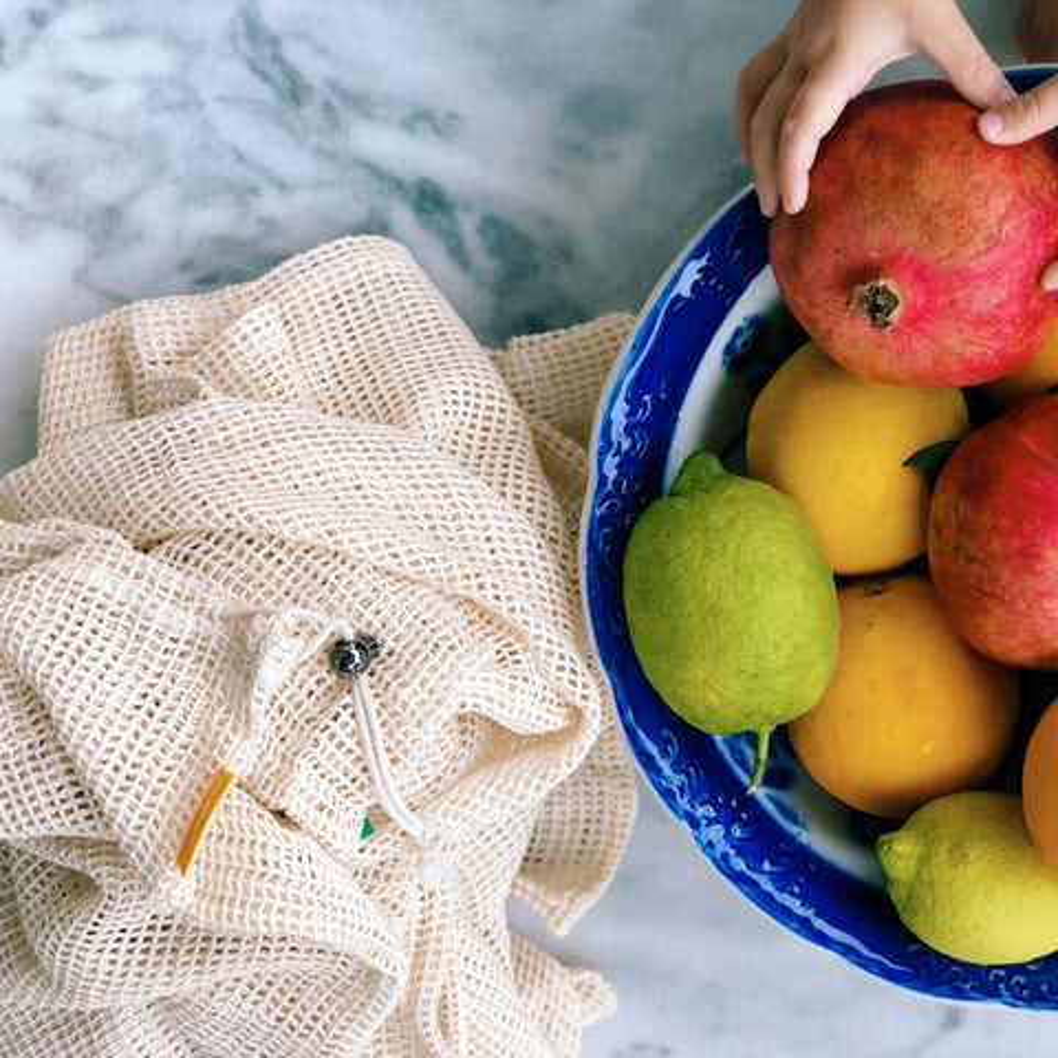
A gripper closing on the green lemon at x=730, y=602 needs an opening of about sixty-seven millimetres.
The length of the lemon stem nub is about twenty-two millimetres.
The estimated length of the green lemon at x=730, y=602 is one hundred six millimetres.
